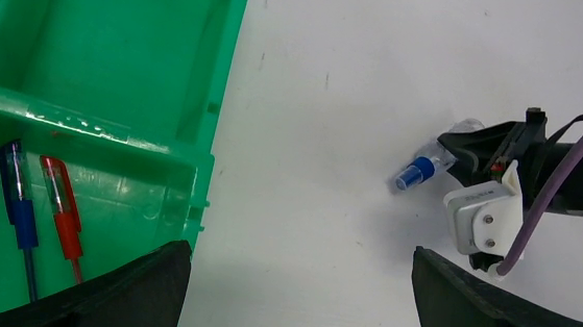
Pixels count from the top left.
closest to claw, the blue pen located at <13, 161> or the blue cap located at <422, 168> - the blue pen
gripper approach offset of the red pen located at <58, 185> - 8.6 cm
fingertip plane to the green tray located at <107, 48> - 18.2 cm
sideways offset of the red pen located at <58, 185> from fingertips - left 15.3 cm
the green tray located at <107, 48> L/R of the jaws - left
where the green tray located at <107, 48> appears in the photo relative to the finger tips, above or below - above
